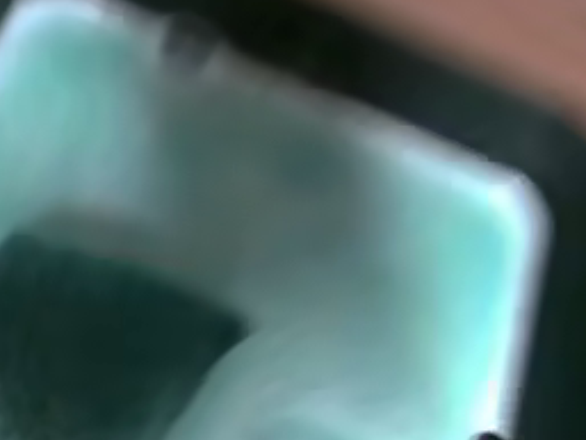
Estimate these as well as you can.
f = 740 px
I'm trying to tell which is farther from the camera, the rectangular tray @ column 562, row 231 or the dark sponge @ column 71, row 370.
The rectangular tray is the more distant one.

